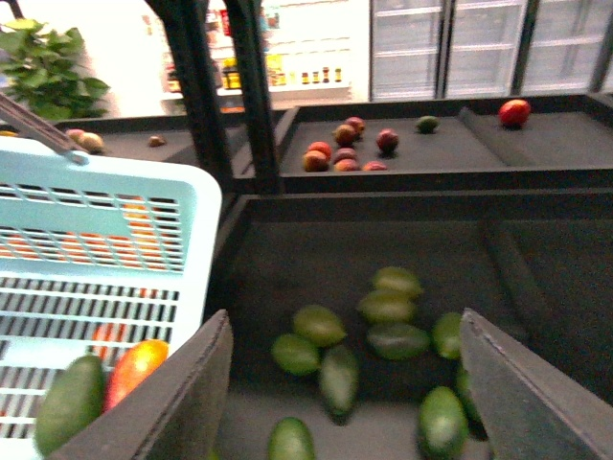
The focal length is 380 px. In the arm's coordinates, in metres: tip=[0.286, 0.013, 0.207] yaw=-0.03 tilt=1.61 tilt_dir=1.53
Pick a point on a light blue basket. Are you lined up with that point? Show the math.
Light blue basket: at (107, 239)
Spot straight below the gripper: below the picture
Gap right in the picture ≈ -0.244 m
Gap up in the picture ≈ 0.296 m
Picture right, in the arm's axes = (cos(yaw), sin(yaw)) = (cos(-0.03), sin(-0.03)) = (1.000, -0.030)
Picture up, in the arm's axes = (-sin(yaw), cos(yaw)) = (0.030, 1.000)
Move = gap right * picture right + gap up * picture up = -0.244 * (1.000, -0.030) + 0.296 * (0.030, 1.000) = (-0.235, 0.303) m
Goal = tip + move = (0.286, 0.013) + (-0.235, 0.303) = (0.051, 0.316) m
Length of the move = sqrt((-0.235)^2 + 0.303^2) = 0.383 m
Lined up (within 0.02 m)? 0.383 >= 0.02, so no
